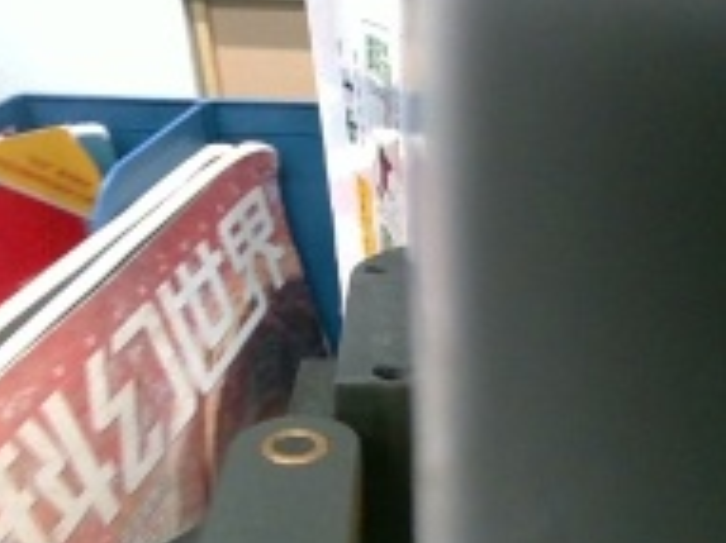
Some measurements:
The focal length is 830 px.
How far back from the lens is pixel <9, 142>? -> 30.2 centimetres
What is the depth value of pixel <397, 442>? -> 8.9 centimetres
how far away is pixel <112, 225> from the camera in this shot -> 25.9 centimetres
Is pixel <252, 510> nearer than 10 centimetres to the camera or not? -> yes
